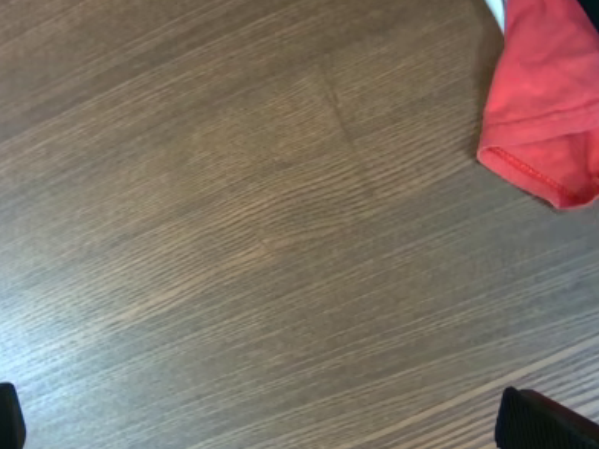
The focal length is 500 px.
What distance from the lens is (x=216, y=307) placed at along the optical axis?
0.310m

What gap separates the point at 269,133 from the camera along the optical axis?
0.322 meters

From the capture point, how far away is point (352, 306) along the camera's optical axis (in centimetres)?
30.7

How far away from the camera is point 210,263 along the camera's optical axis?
1.030 ft

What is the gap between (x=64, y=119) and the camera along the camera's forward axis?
330 millimetres

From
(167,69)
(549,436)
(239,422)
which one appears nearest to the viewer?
(549,436)

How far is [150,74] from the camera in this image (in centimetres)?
33.0

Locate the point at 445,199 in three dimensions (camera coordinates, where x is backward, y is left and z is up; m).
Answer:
(-0.311, -0.089, 0.016)

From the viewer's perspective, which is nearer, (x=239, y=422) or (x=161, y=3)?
(x=239, y=422)

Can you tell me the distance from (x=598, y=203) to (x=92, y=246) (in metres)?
0.317

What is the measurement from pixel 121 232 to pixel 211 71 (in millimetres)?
123

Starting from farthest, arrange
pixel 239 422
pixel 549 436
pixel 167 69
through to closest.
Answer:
1. pixel 167 69
2. pixel 239 422
3. pixel 549 436

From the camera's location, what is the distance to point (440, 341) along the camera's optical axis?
30.2 cm

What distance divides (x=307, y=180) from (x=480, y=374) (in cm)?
15.6

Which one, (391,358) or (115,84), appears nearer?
(391,358)

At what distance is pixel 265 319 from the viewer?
0.308m

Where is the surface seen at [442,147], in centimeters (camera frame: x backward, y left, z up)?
(-31.5, -8.9, 4.8)

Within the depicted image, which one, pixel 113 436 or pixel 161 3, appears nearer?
pixel 113 436

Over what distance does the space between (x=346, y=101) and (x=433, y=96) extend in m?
0.055

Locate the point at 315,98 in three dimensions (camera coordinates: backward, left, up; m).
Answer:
(-0.323, -0.010, 0.082)

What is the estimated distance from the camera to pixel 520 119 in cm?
30.4

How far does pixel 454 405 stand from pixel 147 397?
188 mm

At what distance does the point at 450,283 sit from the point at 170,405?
0.189 m
